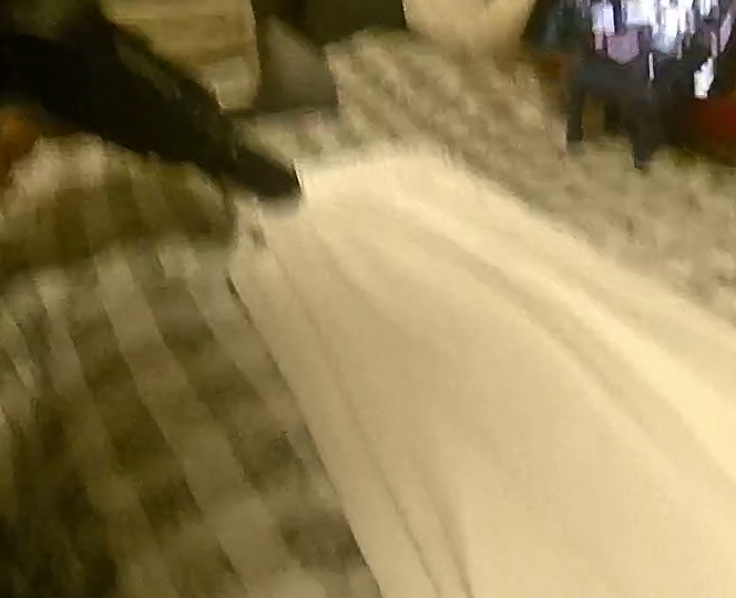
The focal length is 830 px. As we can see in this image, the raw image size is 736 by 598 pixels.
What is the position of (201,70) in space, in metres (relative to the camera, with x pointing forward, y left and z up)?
(0.533, 0.113, 0.156)

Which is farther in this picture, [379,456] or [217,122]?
[217,122]

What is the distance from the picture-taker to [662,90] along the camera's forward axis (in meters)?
0.48

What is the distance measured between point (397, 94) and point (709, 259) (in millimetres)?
354

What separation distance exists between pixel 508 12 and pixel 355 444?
0.53 metres

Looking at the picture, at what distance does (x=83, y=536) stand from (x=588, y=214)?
12.11 inches

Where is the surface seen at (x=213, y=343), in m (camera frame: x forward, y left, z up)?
(0.273, 0.052, -0.014)

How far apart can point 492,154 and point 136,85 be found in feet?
0.88

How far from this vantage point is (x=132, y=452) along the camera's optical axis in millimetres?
234

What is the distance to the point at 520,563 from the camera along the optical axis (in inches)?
7.12

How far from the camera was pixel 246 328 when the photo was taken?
0.28 meters

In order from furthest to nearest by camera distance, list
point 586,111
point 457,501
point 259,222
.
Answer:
point 586,111, point 259,222, point 457,501

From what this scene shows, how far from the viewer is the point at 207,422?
239mm

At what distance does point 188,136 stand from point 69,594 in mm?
182

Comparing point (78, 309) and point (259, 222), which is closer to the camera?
point (78, 309)

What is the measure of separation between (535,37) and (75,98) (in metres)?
0.35

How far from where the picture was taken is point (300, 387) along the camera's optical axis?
250mm

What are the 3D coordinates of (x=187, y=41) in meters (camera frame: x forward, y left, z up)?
(0.516, 0.120, 0.172)

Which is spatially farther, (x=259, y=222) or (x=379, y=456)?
(x=259, y=222)

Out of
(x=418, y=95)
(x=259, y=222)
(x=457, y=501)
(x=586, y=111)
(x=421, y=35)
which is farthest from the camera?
(x=421, y=35)

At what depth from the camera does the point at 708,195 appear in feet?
1.50

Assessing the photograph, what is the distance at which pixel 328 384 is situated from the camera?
0.816 ft

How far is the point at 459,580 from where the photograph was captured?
0.18 metres
